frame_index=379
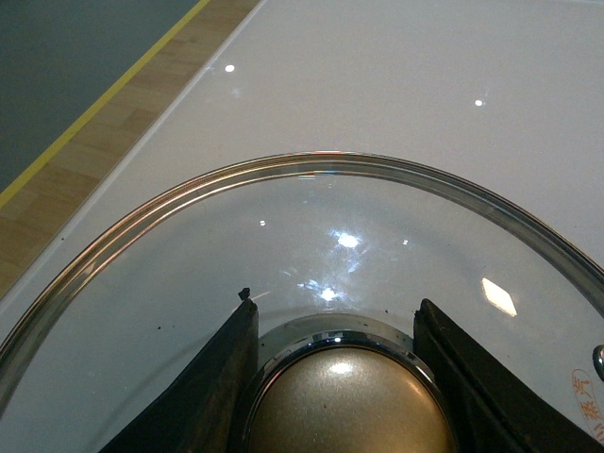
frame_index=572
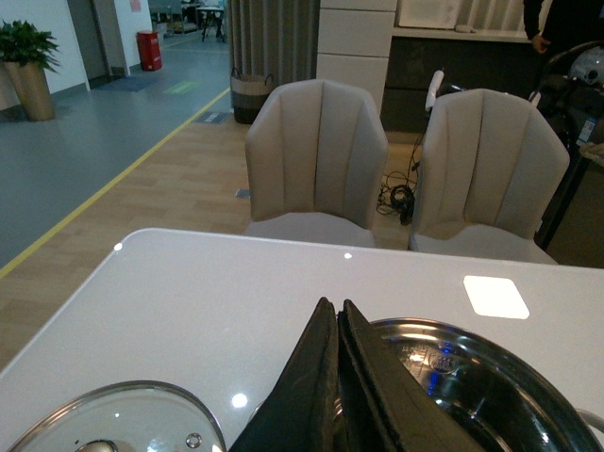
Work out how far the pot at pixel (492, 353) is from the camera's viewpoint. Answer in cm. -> 35.7
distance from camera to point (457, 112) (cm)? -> 123.5
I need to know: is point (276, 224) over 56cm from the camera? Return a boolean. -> true
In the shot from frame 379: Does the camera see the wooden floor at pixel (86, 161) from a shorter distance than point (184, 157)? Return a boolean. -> false
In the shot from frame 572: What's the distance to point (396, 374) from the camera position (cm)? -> 7.2
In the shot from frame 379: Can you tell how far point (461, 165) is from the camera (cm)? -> 26.0
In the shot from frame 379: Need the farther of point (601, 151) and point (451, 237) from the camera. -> point (601, 151)
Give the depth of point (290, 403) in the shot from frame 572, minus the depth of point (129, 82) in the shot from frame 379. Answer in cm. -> -158.5
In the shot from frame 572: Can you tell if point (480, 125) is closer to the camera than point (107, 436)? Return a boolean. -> false
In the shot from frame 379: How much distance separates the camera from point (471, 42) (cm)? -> 34.7
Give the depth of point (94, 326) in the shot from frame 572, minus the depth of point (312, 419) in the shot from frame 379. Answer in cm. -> 48.0
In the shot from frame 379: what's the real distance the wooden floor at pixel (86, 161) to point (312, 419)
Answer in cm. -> 153.7
